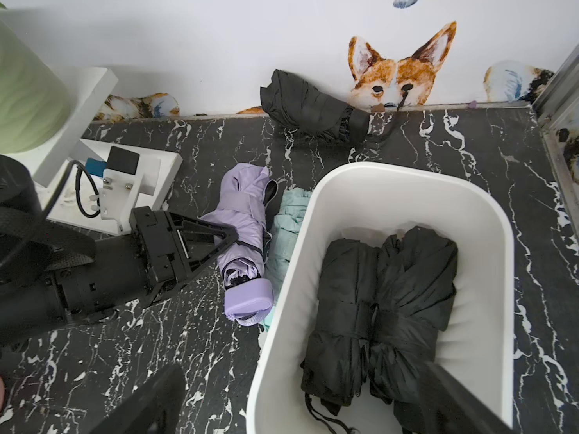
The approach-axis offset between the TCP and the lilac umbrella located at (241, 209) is 23.6 cm.
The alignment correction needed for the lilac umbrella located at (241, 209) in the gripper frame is 7.7 cm left and 3.7 cm down.
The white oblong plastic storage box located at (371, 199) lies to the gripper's right.
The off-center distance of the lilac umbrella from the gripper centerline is 7.7 cm left.
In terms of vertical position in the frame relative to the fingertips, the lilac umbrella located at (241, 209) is further up.
